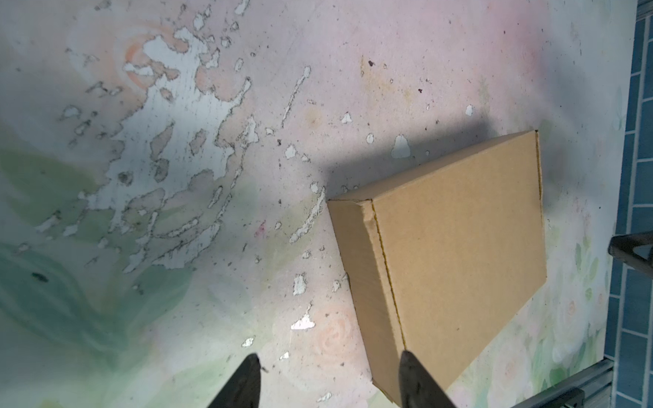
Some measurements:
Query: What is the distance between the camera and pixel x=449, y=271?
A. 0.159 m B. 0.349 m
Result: A
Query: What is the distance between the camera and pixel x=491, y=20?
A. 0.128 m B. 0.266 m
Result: B
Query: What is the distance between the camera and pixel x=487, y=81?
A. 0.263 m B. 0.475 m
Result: A
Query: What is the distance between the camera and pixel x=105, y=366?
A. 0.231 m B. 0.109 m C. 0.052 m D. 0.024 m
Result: B
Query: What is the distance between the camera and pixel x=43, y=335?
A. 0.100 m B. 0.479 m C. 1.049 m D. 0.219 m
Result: A
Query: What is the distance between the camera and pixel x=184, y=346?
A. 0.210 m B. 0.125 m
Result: B
